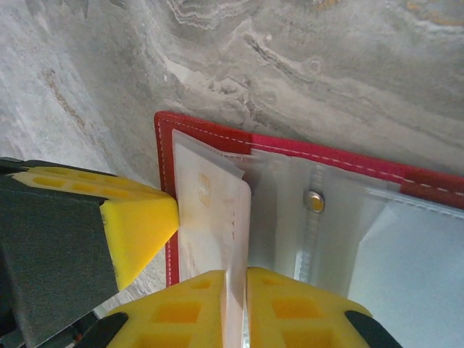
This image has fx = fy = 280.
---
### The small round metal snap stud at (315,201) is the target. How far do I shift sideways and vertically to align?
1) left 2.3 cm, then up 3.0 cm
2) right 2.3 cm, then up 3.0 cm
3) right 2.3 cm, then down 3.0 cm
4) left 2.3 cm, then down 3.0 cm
2

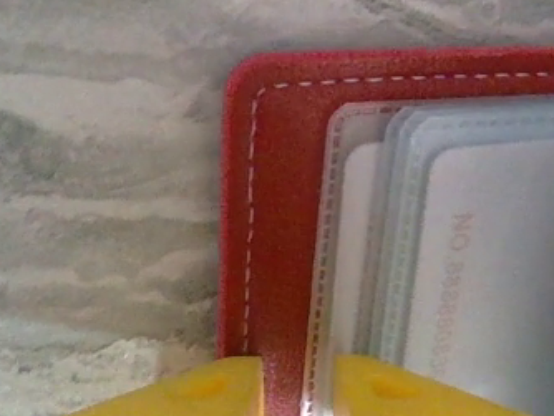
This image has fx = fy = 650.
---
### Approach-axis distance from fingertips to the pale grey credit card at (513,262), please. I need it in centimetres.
0.7 cm

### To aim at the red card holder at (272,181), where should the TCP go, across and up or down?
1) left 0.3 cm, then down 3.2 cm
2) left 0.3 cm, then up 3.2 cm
2

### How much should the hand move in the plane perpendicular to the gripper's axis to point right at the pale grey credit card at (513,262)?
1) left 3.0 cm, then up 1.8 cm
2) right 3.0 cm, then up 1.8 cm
2

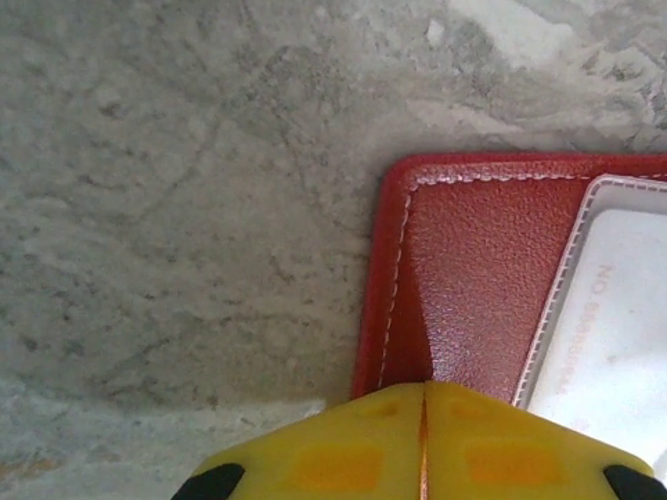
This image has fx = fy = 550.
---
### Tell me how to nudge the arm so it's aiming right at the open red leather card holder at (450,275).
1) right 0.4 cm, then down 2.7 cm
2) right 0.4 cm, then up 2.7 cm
2

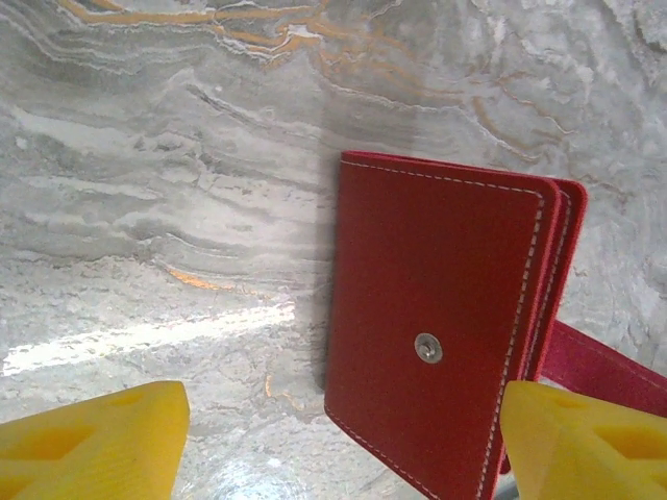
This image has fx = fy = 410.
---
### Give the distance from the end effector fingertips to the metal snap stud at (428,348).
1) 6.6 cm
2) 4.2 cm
2

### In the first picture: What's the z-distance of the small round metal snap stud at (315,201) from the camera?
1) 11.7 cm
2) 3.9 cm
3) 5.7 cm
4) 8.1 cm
4

